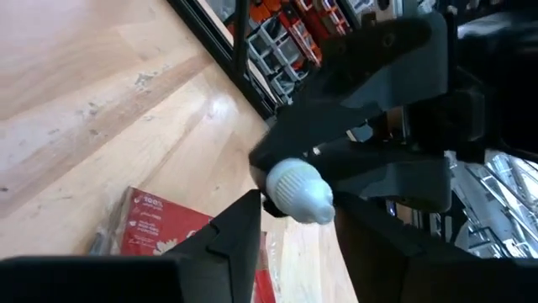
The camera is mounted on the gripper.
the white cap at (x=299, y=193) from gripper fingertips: 0.027 meters
